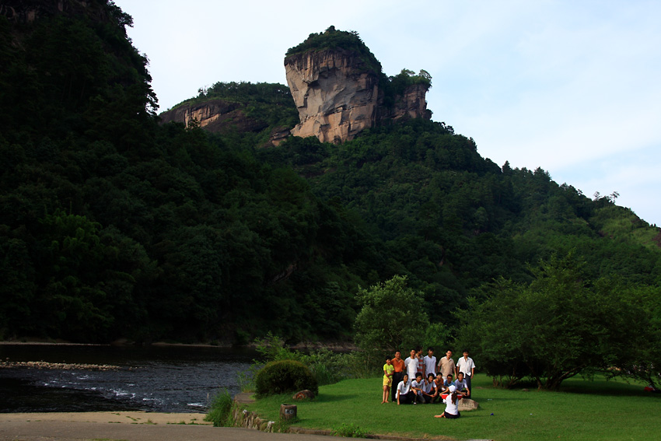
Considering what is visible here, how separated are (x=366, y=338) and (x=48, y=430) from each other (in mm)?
19097

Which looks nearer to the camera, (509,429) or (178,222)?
(509,429)

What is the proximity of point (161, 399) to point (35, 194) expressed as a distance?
1180 inches

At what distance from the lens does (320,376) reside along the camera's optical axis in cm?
2461

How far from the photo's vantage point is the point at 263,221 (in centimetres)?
7231

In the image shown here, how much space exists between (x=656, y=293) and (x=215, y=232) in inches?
1672

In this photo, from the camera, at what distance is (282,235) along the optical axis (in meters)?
72.6

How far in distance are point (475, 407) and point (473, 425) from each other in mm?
3100

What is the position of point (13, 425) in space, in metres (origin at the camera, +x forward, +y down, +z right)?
(13.95, 5.02, -7.76)

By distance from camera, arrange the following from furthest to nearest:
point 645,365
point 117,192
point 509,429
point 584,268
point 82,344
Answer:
point 117,192, point 82,344, point 584,268, point 645,365, point 509,429

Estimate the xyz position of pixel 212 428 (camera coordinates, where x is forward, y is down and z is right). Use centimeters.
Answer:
(1438, 524, -297)

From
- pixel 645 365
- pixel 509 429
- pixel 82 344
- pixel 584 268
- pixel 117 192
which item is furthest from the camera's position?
pixel 117 192

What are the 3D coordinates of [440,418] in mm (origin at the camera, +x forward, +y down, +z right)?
(14094, 4902, 2720)

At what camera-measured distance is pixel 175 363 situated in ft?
126

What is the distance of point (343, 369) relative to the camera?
30984 mm

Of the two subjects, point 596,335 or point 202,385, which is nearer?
point 596,335

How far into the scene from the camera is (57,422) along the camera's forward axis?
1516cm

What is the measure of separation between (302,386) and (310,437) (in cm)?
652

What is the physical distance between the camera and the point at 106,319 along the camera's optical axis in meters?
46.4

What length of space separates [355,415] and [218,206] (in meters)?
60.8

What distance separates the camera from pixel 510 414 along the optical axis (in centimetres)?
1463

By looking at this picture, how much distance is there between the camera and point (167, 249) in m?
57.7

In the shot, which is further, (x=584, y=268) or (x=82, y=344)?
(x=82, y=344)
